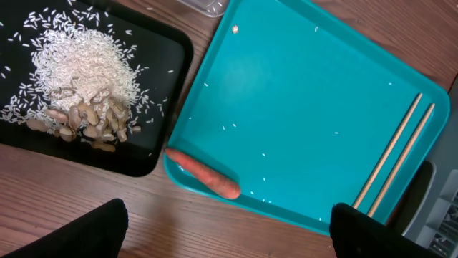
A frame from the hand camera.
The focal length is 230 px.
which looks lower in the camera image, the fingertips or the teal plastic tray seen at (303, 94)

The fingertips

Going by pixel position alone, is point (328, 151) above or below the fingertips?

Above

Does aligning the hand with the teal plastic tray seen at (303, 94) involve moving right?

Yes

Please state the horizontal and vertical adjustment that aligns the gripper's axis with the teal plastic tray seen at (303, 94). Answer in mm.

108 to the right and 31 down

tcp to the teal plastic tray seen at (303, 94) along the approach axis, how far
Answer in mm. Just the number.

260

